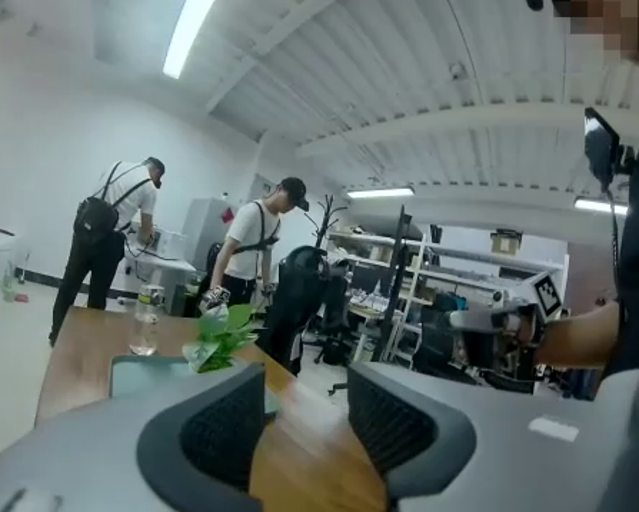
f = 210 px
Out of the spot at (468, 223) and the spot at (216, 122), which one is the farther away?
spot at (468, 223)
Using depth, how far is the spot at (233, 106) from the spot at (495, 172)? Use meters. No need to be exact. Number only.
3.7
How far off is the spot at (233, 106) from whoever took this picture? Use meters. No need to be exact. Number only.
2.5
For this image, determine the depth of the spot at (495, 172). Use meters. No need to be exact. Number only.
2.3
